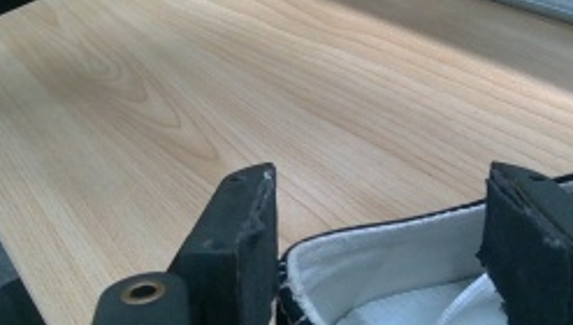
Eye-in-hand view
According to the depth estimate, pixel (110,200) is 253mm from the camera.
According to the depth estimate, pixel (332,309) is 140mm from the camera.
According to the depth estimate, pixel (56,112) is 320mm from the camera.
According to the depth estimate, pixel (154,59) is 343mm from the camera.
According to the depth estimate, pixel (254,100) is 289mm from the camera.
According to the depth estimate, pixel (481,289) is 127mm from the camera.
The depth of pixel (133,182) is 259mm.
